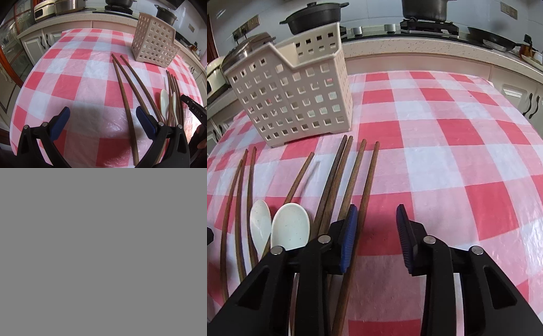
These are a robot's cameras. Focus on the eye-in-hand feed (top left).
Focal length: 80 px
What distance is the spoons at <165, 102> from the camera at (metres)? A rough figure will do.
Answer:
0.14 metres
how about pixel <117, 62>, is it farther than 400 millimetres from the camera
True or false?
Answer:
False
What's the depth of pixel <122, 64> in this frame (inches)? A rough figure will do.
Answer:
8 inches
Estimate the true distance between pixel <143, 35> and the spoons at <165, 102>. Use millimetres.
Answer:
170 millimetres
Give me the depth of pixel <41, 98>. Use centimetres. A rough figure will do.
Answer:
13 centimetres
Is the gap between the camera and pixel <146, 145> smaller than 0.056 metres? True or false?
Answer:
False
